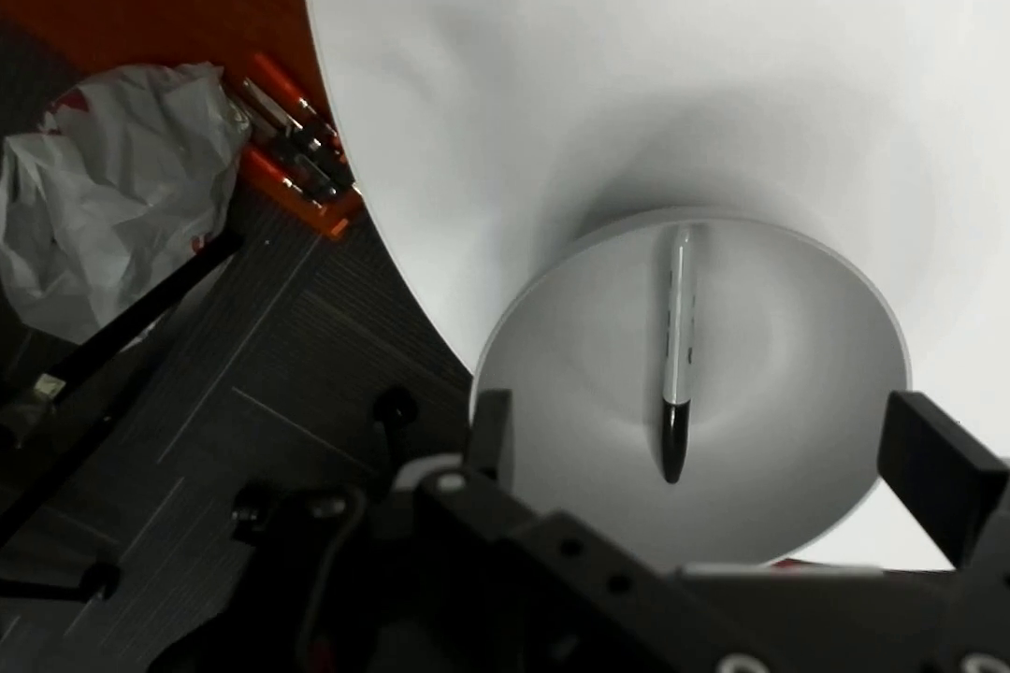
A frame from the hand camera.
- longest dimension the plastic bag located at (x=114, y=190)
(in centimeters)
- Around 33.5 cm, longest side.
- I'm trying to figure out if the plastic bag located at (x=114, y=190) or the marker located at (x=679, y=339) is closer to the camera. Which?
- The closer one is the marker.
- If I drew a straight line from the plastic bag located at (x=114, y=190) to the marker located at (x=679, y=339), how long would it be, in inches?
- That's roughly 29.6 in.
